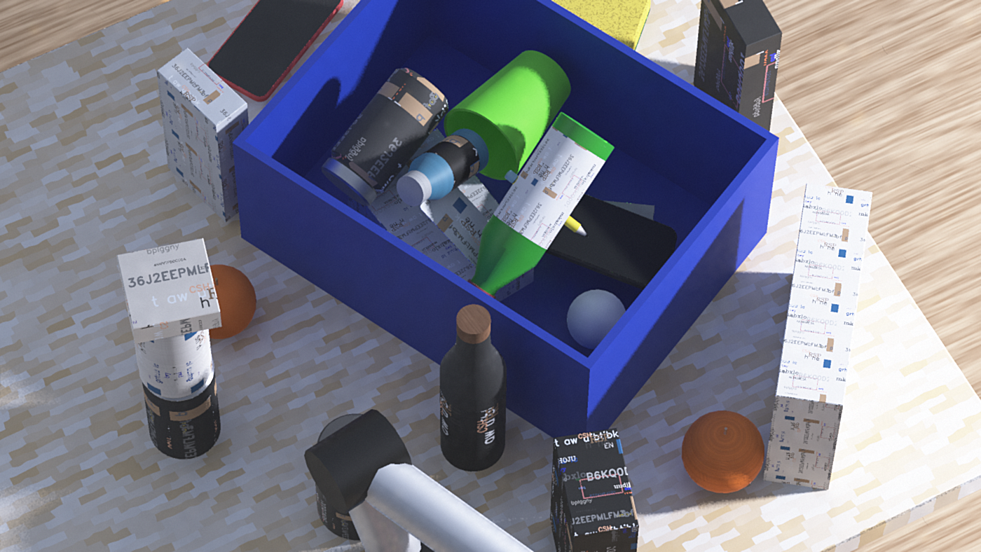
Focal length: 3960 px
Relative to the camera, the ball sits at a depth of 12.0 ft.
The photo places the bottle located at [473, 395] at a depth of 11.5 ft.
